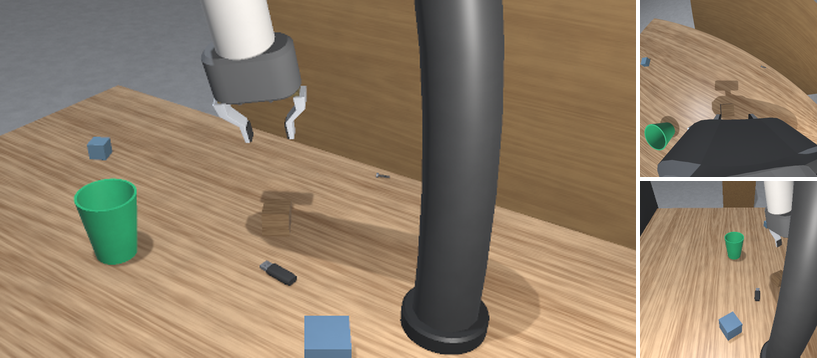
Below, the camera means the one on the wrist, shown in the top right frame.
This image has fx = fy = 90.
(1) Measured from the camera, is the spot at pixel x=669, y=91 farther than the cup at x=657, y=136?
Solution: yes
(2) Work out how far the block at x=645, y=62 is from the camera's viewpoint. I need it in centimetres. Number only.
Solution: 22.5
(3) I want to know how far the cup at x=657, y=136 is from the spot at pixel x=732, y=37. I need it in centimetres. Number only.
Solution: 76.6
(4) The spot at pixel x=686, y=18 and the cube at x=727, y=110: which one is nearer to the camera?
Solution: cube at x=727, y=110
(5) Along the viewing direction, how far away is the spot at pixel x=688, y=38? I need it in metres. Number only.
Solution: 0.286
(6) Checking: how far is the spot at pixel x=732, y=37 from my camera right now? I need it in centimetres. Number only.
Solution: 68.0
